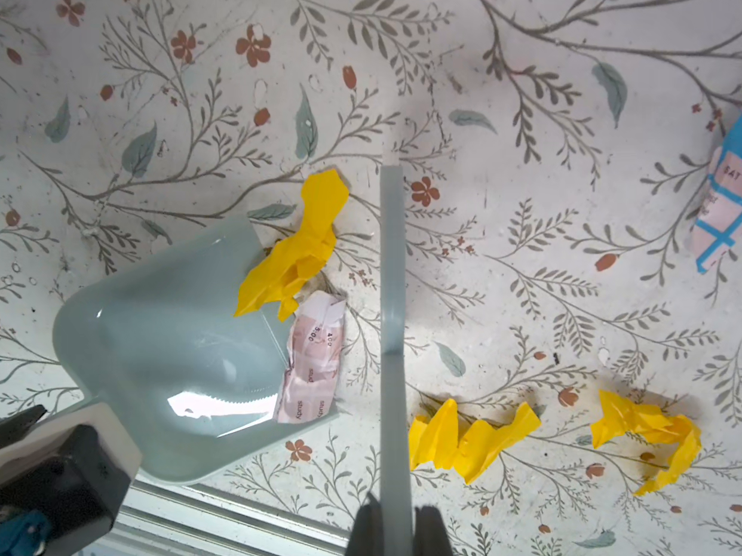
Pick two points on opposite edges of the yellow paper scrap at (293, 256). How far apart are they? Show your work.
True size ~ 7.7 cm
Edges: (265, 303), (341, 180)
Apparent size = sqrt((341 - 265)**2 + (303 - 180)**2) = 145 px
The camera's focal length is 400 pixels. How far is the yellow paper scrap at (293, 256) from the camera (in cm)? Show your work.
Distance = focal length * true size / apparent size = 400 * 7.7 / 145 = 21.2 cm
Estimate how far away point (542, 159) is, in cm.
19.9
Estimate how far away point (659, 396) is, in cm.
23.7
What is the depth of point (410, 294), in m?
0.23
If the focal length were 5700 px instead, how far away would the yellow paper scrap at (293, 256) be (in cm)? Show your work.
Distance = focal length * true size / apparent size = 5700 * 7.7 / 145 = 302.7 cm
